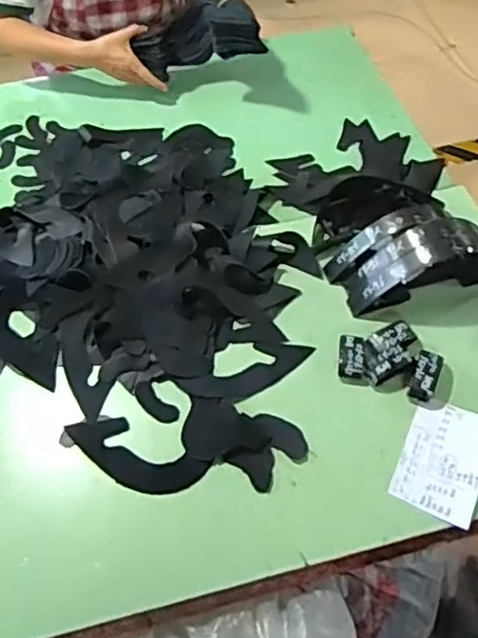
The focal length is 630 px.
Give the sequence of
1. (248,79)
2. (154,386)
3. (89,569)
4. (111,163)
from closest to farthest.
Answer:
(89,569)
(154,386)
(111,163)
(248,79)

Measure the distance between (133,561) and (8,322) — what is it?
0.389m

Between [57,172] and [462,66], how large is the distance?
1846 mm

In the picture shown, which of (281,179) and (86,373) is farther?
(281,179)

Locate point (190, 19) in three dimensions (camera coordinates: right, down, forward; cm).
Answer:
(-9.5, -58.7, 118.6)

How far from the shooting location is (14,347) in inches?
36.48

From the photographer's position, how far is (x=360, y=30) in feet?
7.983

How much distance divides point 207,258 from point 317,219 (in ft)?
0.661

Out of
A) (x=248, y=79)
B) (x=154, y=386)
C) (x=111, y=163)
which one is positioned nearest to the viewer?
(x=154, y=386)

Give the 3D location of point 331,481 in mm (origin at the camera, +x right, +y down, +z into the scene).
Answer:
(118, 207, 852)

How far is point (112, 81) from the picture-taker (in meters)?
1.349

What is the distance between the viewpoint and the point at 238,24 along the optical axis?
1085mm

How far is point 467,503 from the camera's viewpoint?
837 mm

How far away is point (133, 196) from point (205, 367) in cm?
32.8

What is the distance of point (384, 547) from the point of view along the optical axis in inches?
32.17

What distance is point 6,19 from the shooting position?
112.1 centimetres

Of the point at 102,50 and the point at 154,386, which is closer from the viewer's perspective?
the point at 154,386

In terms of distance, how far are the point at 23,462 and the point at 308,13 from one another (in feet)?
7.578

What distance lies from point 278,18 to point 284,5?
0.131m

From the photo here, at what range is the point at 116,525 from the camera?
0.814m

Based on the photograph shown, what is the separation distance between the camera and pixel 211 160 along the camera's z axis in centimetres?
114.9

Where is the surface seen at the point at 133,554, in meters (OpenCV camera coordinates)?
(-0.131, 0.285, 0.803)

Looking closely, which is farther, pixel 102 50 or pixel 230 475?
pixel 102 50
